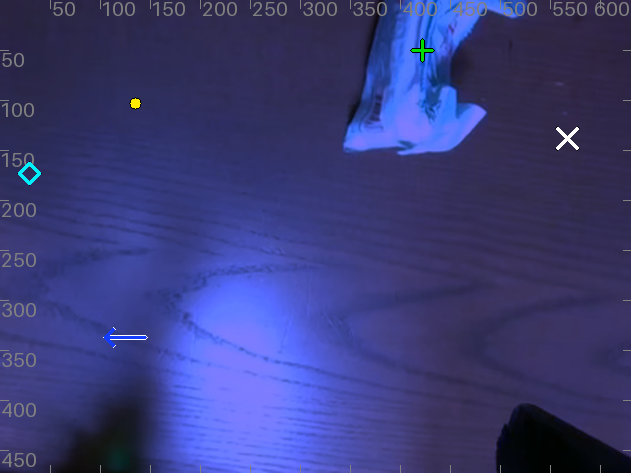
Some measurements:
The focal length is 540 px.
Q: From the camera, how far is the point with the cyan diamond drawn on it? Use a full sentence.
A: The distance from the camera to the point with the cyan diamond drawn on it is 11.9 in.
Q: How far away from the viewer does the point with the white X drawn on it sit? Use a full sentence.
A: The distance between the lens and the point with the white X drawn on it is 13.5 in.
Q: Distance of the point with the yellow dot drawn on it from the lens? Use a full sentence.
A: The z-distance from the camera to the point with the yellow dot drawn on it is 11.8 in.
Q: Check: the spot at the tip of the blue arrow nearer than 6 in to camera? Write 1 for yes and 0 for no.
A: 0
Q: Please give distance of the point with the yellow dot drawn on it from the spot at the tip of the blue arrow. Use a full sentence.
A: The direct distance between the point with the yellow dot drawn on it and the spot at the tip of the blue arrow works out to 6.1 in.
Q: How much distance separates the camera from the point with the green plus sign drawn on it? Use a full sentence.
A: Along the camera's viewing axis, the point with the green plus sign drawn on it is 10.6 in out.
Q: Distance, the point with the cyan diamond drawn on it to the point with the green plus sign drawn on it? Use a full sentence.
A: Going straight from the point with the cyan diamond drawn on it to the point with the green plus sign drawn on it covers 9.0 in.
